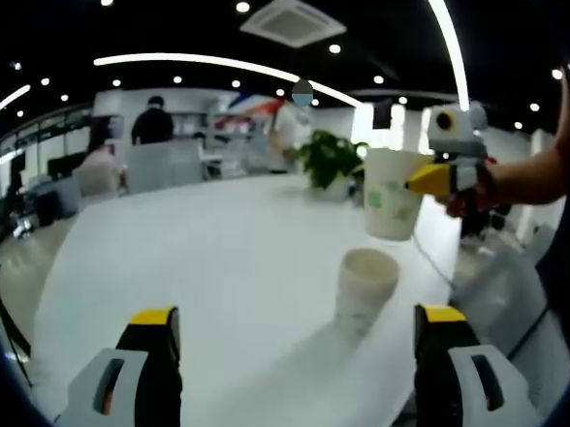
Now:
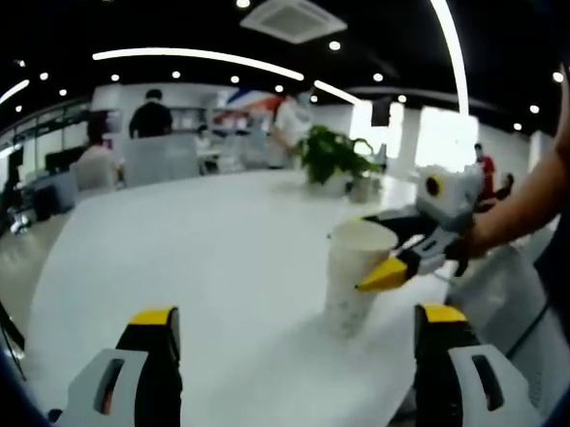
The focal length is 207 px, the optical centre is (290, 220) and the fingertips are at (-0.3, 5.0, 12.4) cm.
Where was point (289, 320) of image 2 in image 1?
[297, 328]
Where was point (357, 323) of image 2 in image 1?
[365, 330]
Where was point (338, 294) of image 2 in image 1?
[349, 304]
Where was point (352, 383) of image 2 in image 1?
[357, 389]
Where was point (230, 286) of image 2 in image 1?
[235, 292]
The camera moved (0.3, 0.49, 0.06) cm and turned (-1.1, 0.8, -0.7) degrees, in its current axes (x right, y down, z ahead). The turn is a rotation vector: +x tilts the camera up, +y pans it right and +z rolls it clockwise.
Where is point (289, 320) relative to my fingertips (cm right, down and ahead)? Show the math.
Same point in image 1: (297, 328)
Lens distortion: small
Corrected for the turn = (297, 328) rotated by (1.1, -0.8, 0.7) degrees = (293, 323)
Parallax in x = 293 − 289 = 4 px, too small to triangulate
Estimated depth ≈ 25.8 cm
Right of the camera ≈ -0.2 cm
Down from the camera ≈ 13.7 cm
Offset = (right, down, depth) − fingertips = (-0.2, 13.7, 25.8) − (-0.3, 5.0, 12.4) = (0.1, 8.7, 13.4) cm
Would the fingertips close on that exact spot? no
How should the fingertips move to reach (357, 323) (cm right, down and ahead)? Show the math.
Same point in image 1: (365, 330)
Lens distortion: too large to triangulate
Estimated depth ≈ 21.9 cm
Right of the camera ≈ 8.0 cm
Down from the camera ≈ 12.5 cm
Offset = (right, down, depth) − fingertips = (8.0, 12.5, 21.9) − (-0.3, 5.0, 12.4) = (8.3, 7.5, 9.5) cm
Would the fingertips close on that exact spot? no
